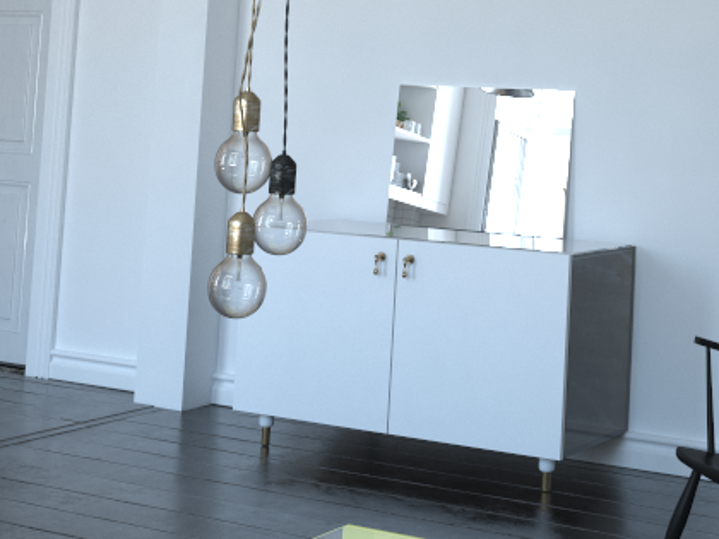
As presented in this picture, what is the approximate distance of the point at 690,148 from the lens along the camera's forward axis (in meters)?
4.93

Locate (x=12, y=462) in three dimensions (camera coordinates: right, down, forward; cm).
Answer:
(-106, 58, 497)

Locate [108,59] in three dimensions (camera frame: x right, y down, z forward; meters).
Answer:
(-1.02, -0.85, 6.20)

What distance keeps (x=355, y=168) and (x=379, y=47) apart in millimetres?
457

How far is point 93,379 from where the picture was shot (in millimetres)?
6284

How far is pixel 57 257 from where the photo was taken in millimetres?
6358

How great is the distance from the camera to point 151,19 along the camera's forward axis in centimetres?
608

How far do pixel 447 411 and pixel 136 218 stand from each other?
1.88 m

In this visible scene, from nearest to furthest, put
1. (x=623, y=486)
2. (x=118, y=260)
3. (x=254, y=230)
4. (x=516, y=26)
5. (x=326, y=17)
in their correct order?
(x=254, y=230), (x=623, y=486), (x=516, y=26), (x=326, y=17), (x=118, y=260)

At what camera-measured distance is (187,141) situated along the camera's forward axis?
576 cm

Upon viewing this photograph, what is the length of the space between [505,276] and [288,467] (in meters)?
0.94

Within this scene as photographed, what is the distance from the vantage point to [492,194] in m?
5.28

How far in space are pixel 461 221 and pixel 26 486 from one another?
5.45 feet

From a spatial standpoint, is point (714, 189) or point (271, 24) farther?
point (271, 24)

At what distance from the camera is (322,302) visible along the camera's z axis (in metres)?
5.05

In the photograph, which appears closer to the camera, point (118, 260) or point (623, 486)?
point (623, 486)

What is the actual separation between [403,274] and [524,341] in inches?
17.7

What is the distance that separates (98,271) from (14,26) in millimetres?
1145

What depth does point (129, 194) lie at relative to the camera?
243 inches

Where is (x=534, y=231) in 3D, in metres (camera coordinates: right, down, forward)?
(0.60, -0.13, 5.19)

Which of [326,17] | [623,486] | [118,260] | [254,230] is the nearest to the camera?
[254,230]

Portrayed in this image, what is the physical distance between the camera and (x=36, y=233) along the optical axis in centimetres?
640

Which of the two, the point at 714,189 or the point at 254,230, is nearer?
the point at 254,230
